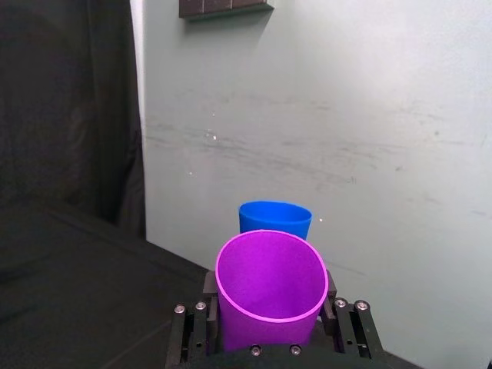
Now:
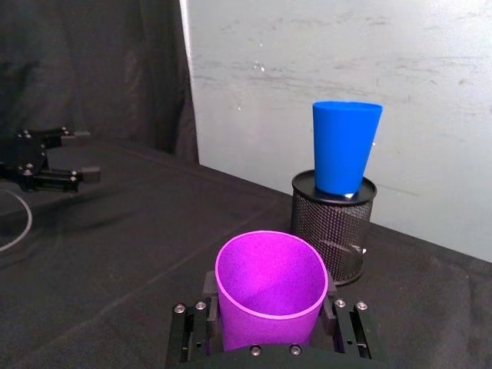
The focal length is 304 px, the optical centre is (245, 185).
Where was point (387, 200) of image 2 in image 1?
[335, 277]
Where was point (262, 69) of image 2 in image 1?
[214, 137]
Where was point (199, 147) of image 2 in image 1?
[147, 208]
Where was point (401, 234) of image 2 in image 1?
hidden
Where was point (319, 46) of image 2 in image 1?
[269, 122]
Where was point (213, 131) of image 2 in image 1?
[162, 194]
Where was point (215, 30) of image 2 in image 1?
[170, 96]
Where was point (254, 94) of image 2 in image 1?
[205, 161]
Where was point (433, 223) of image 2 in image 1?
[381, 304]
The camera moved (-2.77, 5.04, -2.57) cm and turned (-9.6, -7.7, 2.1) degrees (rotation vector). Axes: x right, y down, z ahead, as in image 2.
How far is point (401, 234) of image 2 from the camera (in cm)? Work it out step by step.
In image 1: hidden, so can't triangulate
Depth by eye ~ 40.1 cm
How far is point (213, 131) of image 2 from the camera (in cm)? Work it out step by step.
In image 1: (162, 194)
Lens distortion: small
Without the rotation = (162, 194) rotated by (9.6, 7.7, -2.1) degrees = (204, 145)
Disparity in y = 145 - 131 = 14 px
Pixels from centre = 145 - 185 = -40 px
Depth = (focal length * move down - pixels from centre * move ahead) / disparity = (304 * 5.04 - (-40) * (-2.57)) / 14 = (1532.16 - 102.8) / 14 = 1429.36 / 14 = 102.1 cm
